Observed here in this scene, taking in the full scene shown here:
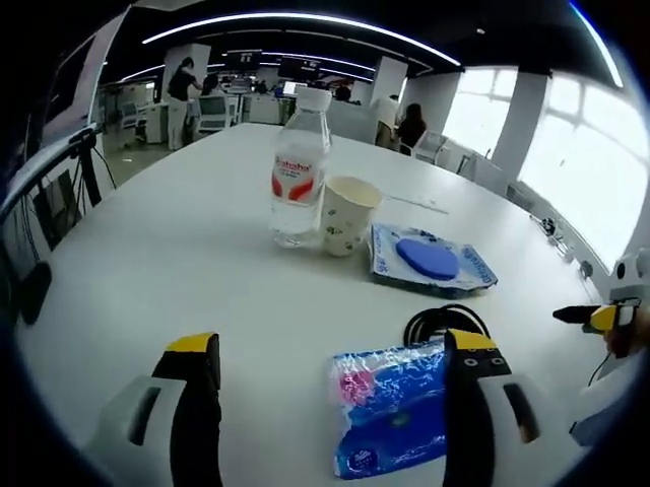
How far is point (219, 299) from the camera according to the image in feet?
0.576

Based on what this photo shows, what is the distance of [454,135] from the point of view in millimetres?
3267

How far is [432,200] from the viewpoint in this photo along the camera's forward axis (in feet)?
1.681

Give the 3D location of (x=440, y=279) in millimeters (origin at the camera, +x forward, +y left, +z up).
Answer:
(255, -144, -50)

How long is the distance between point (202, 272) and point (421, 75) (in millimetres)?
6799

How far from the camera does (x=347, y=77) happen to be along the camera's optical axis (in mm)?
4530

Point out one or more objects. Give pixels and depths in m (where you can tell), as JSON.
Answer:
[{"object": "flat blue-and-white packet", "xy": [429, 262], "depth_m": 0.270}, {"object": "coiled black cable", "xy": [442, 323]}, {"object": "paper cup", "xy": [348, 214], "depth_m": 0.215}, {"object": "water bottle", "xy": [299, 172]}, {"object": "blue tissue pack", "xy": [391, 411], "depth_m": 0.107}, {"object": "bench", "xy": [152, 264], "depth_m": 0.178}]

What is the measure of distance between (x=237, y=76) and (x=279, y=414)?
154.16 inches

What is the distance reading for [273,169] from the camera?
7.93 inches

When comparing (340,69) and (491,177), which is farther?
(340,69)

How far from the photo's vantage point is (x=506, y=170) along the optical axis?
80.42 inches

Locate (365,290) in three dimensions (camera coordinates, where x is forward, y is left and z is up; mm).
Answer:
(227, -37, -53)

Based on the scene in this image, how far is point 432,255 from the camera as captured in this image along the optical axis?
288mm

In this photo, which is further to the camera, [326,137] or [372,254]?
[372,254]

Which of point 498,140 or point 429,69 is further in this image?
point 429,69

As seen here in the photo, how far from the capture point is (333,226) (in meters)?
0.233

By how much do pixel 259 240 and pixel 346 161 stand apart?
0.436m

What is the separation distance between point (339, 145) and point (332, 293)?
688mm
